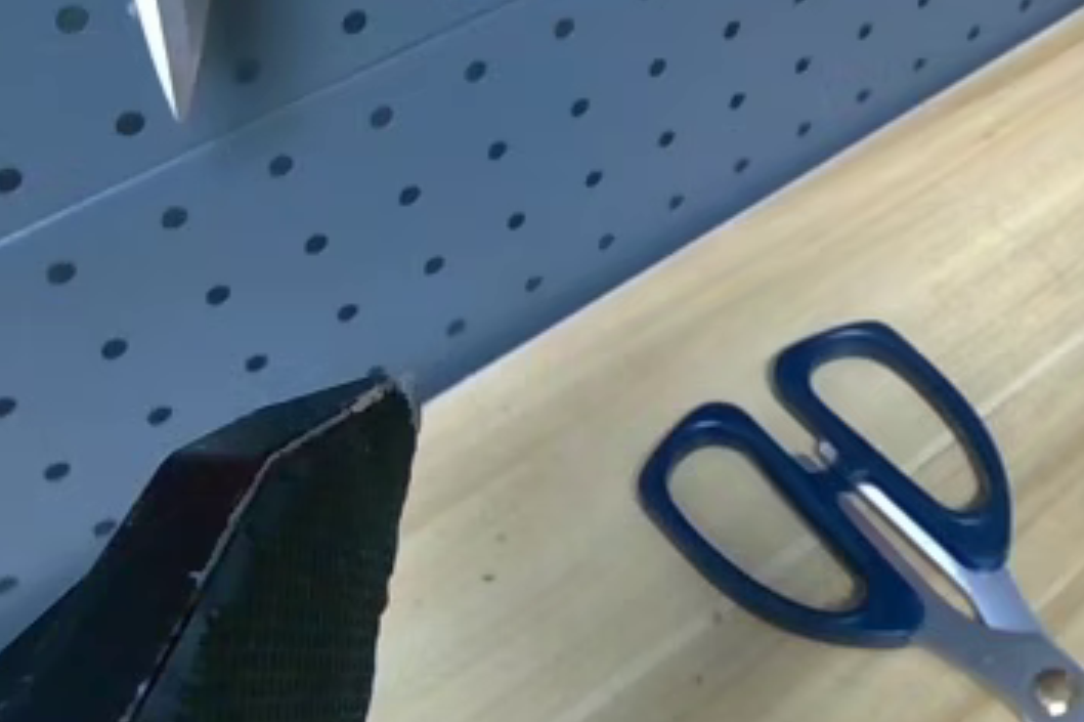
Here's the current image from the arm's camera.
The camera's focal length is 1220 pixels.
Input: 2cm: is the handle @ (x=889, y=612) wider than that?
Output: yes
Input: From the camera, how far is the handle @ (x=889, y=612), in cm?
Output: approximately 27.1cm
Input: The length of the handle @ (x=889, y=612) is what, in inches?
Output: approximately 3.0in
